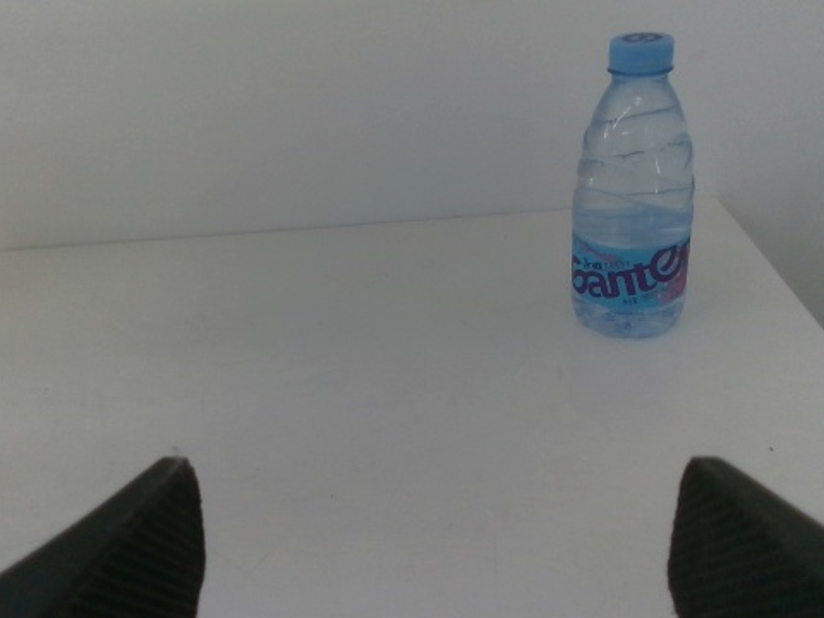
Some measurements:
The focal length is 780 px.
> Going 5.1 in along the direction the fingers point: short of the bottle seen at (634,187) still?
yes
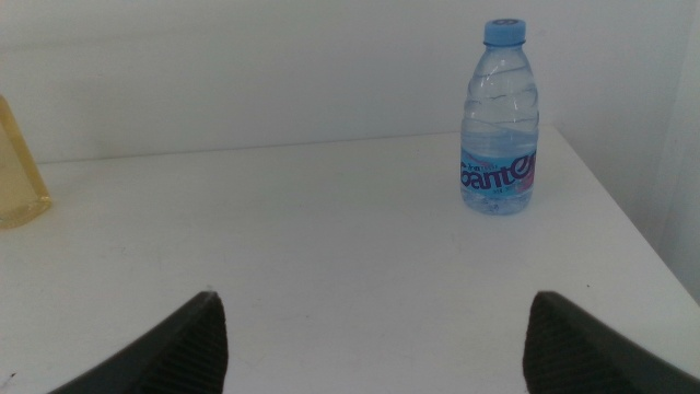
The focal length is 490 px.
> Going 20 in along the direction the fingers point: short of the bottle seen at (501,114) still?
no
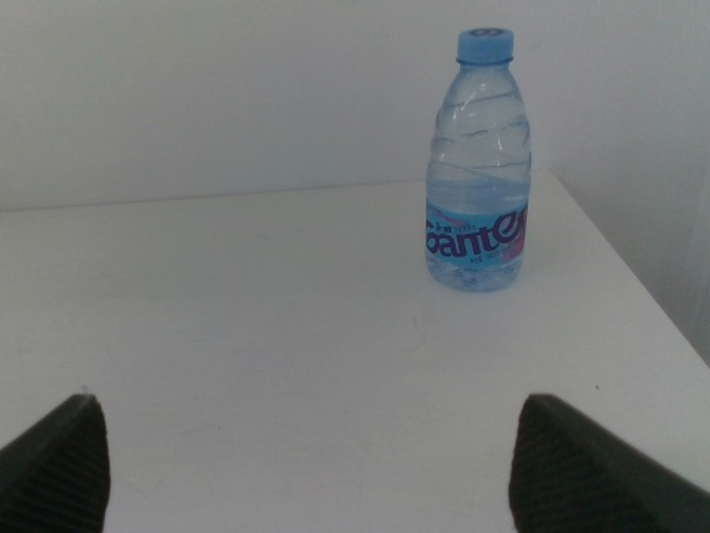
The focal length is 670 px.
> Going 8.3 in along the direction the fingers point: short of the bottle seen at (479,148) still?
yes
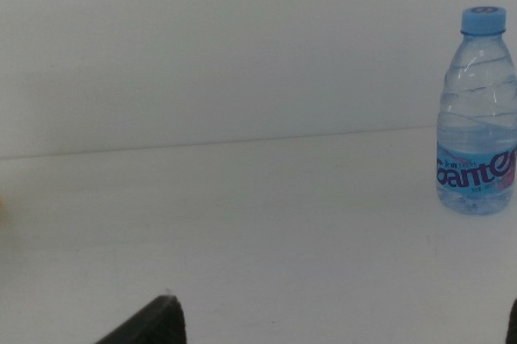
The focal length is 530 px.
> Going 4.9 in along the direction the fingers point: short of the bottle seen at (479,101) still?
yes
